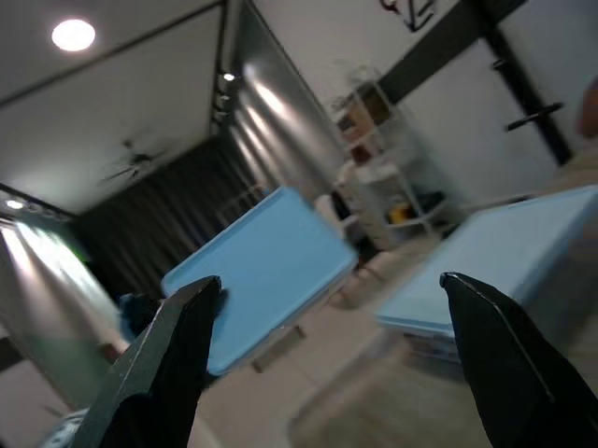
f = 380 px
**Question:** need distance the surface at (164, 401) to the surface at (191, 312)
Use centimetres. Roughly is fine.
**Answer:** 2 centimeters.

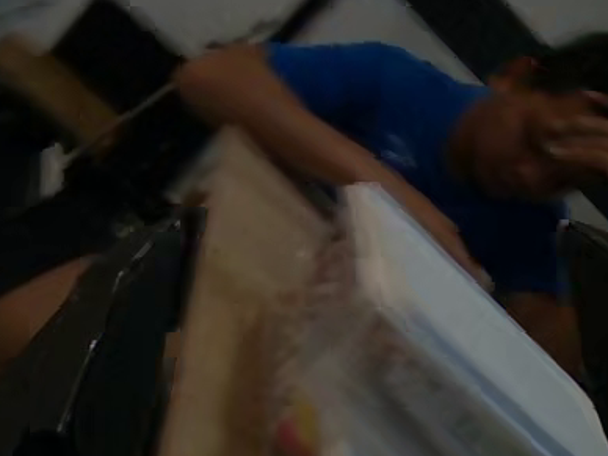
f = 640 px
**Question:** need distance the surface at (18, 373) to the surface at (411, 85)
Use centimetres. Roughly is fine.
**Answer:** 78 centimeters.

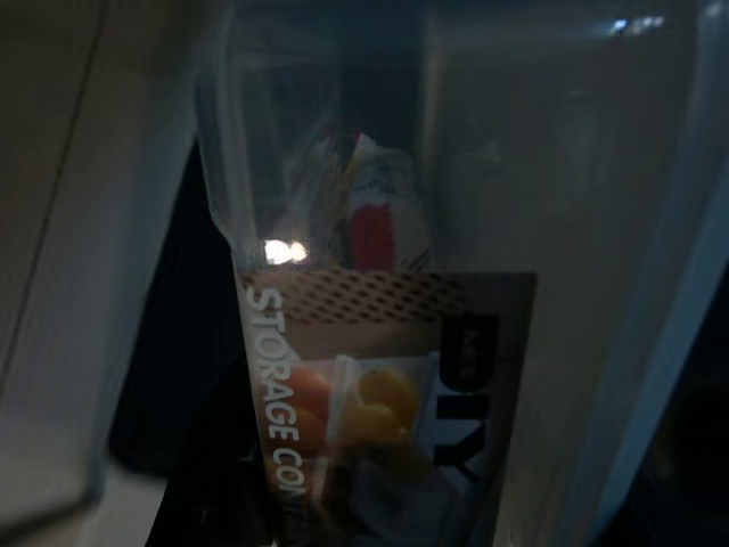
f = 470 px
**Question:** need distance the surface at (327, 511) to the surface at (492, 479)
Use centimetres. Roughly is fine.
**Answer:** 2 centimeters.

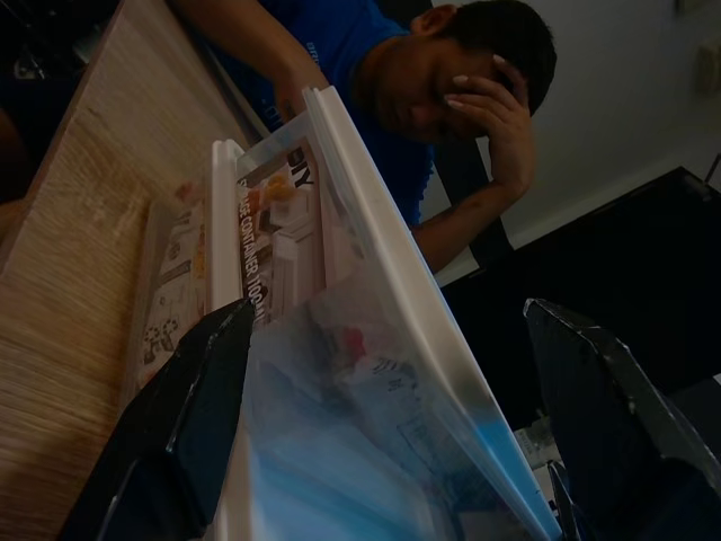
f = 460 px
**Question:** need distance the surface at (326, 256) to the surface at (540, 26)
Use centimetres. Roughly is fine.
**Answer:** 58 centimeters.

